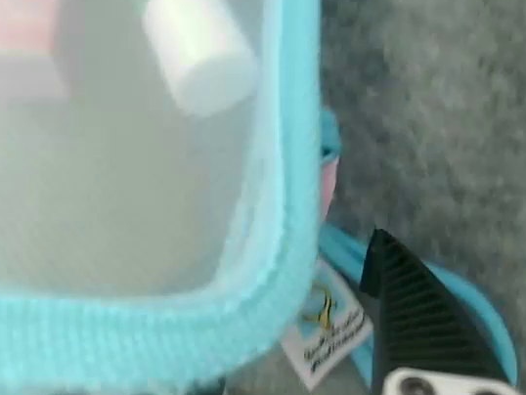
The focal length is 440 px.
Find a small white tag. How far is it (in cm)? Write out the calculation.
Location: (332, 325)
Opposite edges: (285, 353), (351, 290)
Size in the image = sqrt((351 - 285)^2 + (353 - 290)^2) = 91 px
True size: about 3.0 cm
Distance from the camera = focal length * true size / size in the image = 440 * 3.0 / 91 = 14.5 cm
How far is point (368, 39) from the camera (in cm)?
15.9
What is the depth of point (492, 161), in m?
0.16
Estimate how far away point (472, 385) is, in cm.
8.5
